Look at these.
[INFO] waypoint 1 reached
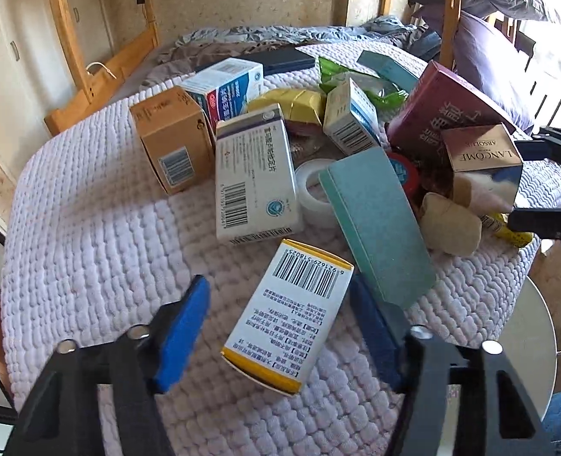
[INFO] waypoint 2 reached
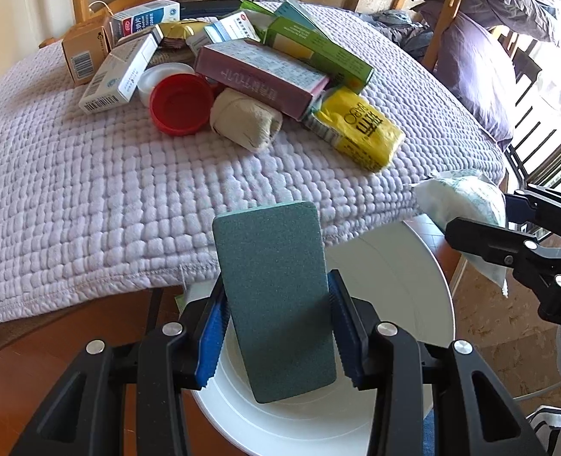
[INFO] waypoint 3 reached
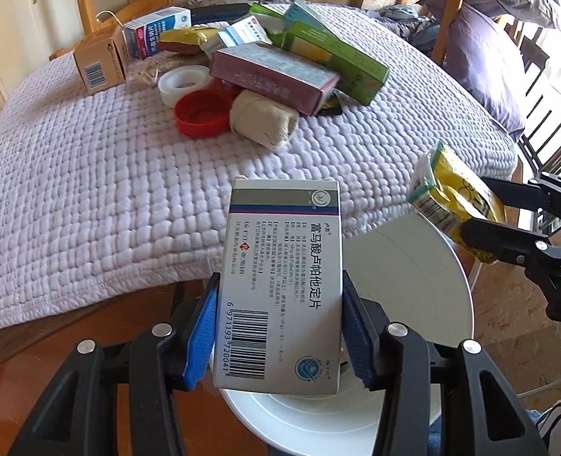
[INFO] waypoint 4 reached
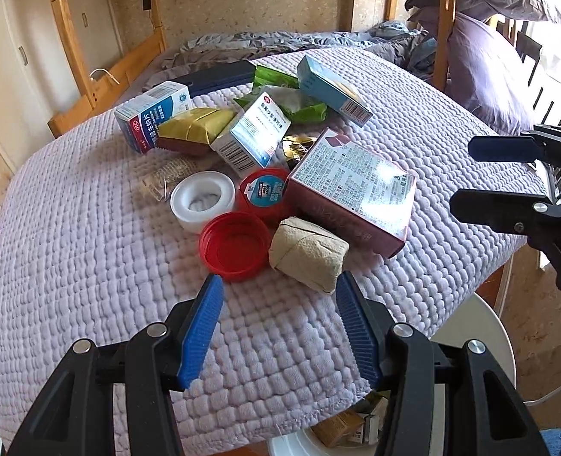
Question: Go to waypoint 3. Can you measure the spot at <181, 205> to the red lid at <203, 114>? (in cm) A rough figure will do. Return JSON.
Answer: {"result_cm": 8}

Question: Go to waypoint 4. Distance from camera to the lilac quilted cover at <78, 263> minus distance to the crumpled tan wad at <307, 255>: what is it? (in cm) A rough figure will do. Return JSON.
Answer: {"result_cm": 3}

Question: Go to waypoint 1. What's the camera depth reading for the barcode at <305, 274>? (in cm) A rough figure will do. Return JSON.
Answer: {"result_cm": 11}

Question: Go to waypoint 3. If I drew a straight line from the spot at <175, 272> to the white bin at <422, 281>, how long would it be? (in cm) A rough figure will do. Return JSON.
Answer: {"result_cm": 28}

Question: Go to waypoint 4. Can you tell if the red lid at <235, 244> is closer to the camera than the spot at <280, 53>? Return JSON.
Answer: {"result": true}

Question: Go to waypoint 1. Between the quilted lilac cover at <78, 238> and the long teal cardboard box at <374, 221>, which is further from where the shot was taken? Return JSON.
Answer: {"result": "quilted lilac cover"}

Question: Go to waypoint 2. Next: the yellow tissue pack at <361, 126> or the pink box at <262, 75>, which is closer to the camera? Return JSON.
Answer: {"result": "pink box"}

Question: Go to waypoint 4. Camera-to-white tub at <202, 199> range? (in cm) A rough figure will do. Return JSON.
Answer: {"result_cm": 19}

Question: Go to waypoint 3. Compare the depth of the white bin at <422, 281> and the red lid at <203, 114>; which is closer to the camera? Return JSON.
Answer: {"result": "red lid"}

